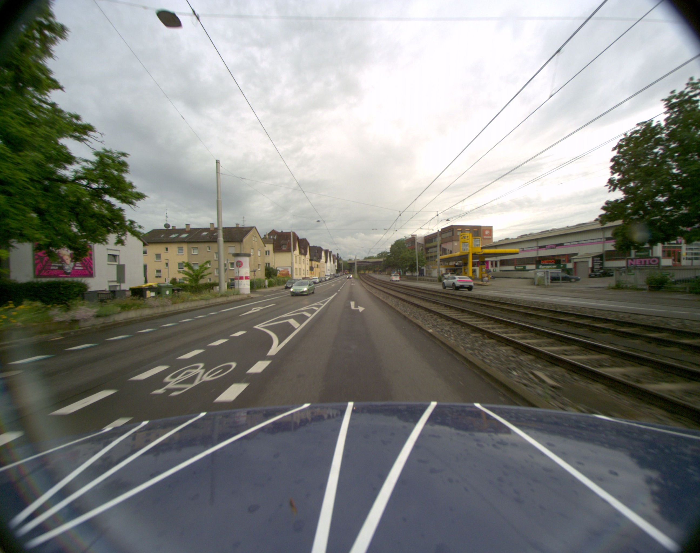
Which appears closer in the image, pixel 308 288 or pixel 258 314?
pixel 258 314

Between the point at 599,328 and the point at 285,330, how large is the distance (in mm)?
10279

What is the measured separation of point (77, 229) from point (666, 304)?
1347 inches

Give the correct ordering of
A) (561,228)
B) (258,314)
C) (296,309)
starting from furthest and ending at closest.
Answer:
(561,228)
(296,309)
(258,314)

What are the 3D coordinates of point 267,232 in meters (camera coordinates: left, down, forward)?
(21.40, -11.96, 62.69)

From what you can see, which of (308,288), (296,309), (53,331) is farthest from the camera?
(308,288)

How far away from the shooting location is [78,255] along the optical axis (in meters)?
15.1

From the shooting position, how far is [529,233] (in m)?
68.7

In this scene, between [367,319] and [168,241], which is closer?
[367,319]

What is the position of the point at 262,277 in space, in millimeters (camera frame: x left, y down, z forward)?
(17576, -364, 48791)

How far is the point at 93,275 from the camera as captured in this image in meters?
19.3

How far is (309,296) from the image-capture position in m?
23.3

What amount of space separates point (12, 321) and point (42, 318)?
1.92 feet

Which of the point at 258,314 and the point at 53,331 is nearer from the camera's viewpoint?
the point at 53,331

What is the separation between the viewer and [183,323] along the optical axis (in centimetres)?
1053

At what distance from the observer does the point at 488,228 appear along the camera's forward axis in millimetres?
78455

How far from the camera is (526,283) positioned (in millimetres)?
34424

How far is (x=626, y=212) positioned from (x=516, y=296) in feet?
26.7

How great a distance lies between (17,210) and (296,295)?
1806 centimetres

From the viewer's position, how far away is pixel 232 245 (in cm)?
4147

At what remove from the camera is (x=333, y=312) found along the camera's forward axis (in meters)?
11.9

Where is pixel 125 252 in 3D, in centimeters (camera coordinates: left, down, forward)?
(2050, -242, 2236)

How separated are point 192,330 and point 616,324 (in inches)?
561
